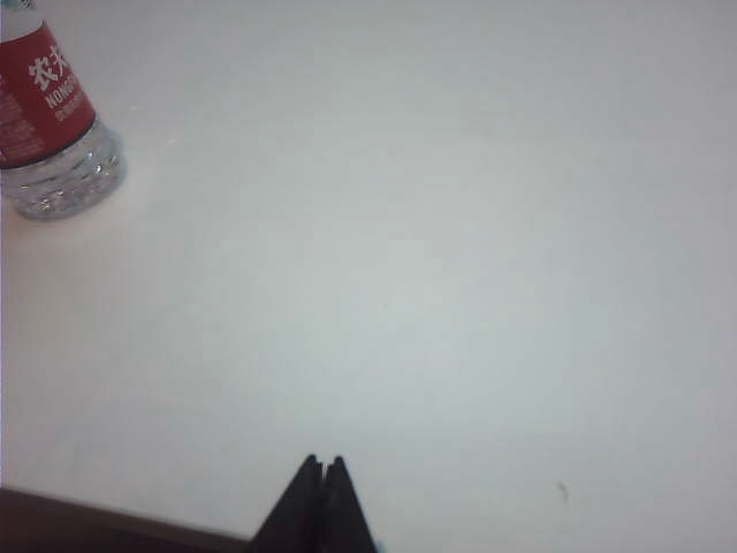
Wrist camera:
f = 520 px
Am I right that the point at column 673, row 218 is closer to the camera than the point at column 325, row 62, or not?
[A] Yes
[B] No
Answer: [A]
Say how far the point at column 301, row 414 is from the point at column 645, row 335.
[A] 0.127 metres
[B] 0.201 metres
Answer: [A]
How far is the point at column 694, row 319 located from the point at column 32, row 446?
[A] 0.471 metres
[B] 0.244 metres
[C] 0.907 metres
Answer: [B]
